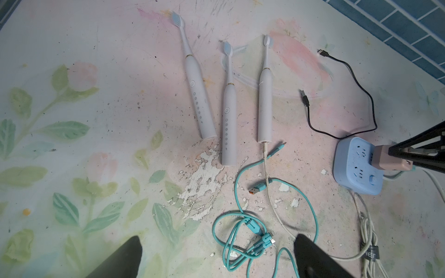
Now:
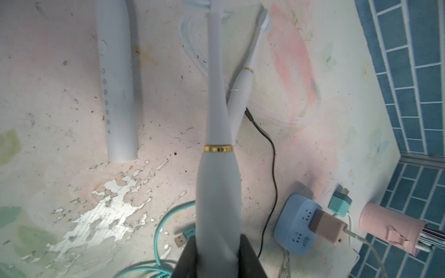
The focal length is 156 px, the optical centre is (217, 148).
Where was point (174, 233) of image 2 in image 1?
[247, 188]
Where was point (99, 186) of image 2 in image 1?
[197, 156]
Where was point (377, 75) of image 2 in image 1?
[384, 42]
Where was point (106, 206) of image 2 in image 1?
[203, 168]
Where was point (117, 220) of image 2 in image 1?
[210, 178]
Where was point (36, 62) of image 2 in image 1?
[166, 97]
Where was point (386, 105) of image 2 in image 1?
[413, 61]
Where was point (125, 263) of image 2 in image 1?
[220, 211]
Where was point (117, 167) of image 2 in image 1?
[205, 144]
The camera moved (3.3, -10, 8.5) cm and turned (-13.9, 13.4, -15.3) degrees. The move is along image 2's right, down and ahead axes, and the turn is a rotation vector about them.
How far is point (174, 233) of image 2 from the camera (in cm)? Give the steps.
Match in image 1: (247, 188)
Lens distortion: small, but non-square pixels can throw off triangulation
Depth ≈ 20.2 cm
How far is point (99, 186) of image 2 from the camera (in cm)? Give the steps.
Match in image 1: (197, 156)
Lens distortion: small
Without the rotation = (197, 156) rotated by (13.9, -13.4, 15.3) degrees = (161, 106)
Disparity in y = 106 - 186 = -80 px
Pixels from centre = 106 - 148 = -42 px
Depth = (focal length · move down - pixels from centre · move ahead) / disparity = (156 · (-10) - (-42) · 8.5) / (-80) = (-1560 - (-357)) / (-80) = -1203 / (-80) = 15.0 cm
